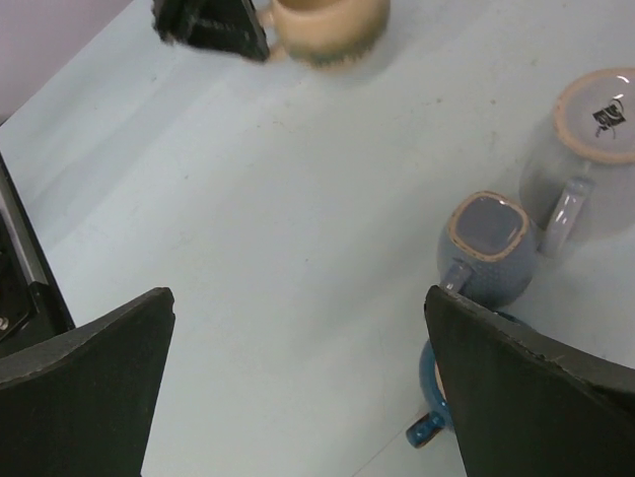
Which lateral direction should the end effector move to line up with the blue mug at pixel x=429, y=397?
Answer:
Right
To come in line with the gripper, should the large grey mug at pixel x=602, y=152 be moved right or left in this photo?
Answer:
Left
In the photo, is the large grey mug at pixel x=602, y=152 further right or further left than the smaller grey-blue mug at pixel x=487, y=249?
Answer:
Right
Toward the smaller grey-blue mug at pixel x=487, y=249 in the image: is the large grey mug at pixel x=602, y=152 moved up or down?
Answer:
Down
